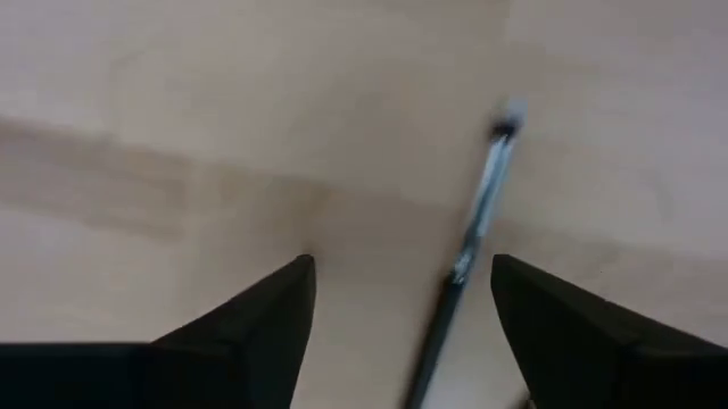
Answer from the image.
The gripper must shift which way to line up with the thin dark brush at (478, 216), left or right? Right.
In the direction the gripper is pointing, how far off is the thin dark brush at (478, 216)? 1.2 cm.
